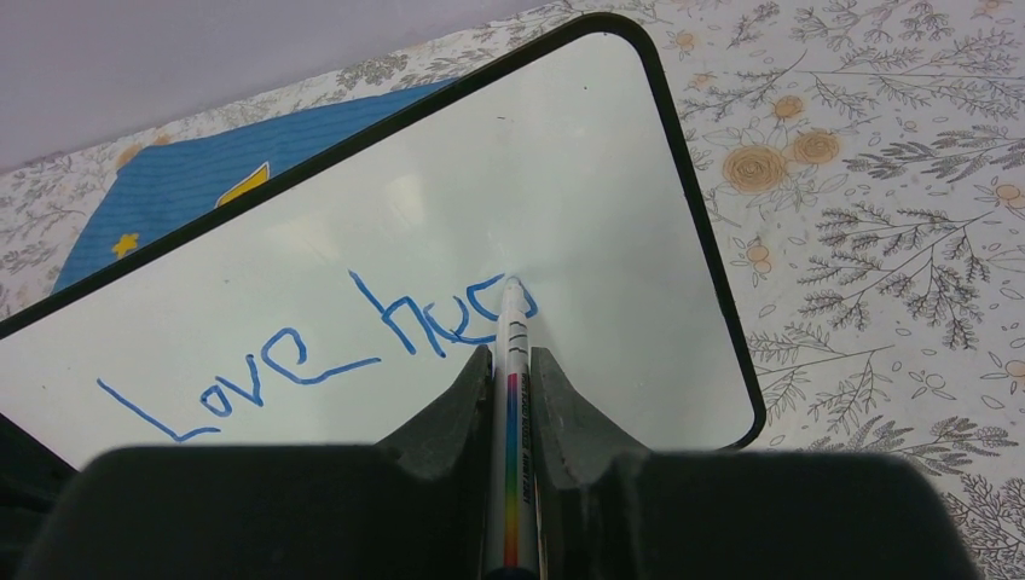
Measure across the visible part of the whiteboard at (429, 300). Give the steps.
Physical span ~ 31.0 cm
Edges: (17, 425), (705, 217)
Span in pixels = sqrt((705 - 17)**2 + (425 - 217)**2) = 719 px
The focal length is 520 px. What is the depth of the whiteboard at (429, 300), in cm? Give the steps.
Distance from the camera = focal length * physical span / span in pixels = 520 * 31.0 / 719 = 22.4 cm
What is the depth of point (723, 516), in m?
0.031
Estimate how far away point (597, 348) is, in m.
0.221
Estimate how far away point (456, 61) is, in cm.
48.8
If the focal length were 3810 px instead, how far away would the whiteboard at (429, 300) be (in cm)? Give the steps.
Distance from the camera = focal length * physical span / span in pixels = 3810 * 31.0 / 719 = 164.3 cm
